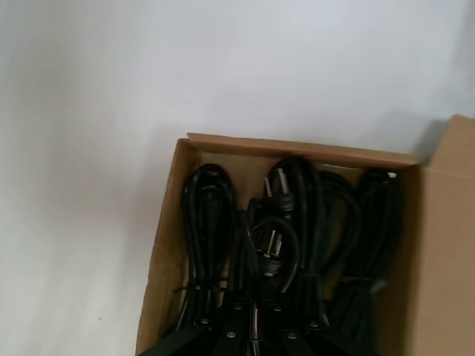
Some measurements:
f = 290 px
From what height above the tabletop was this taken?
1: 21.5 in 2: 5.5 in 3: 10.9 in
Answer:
3: 10.9 in
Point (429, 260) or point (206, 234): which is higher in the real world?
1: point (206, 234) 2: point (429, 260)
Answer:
2: point (429, 260)
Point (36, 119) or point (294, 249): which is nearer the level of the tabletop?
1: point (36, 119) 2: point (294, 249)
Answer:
1: point (36, 119)
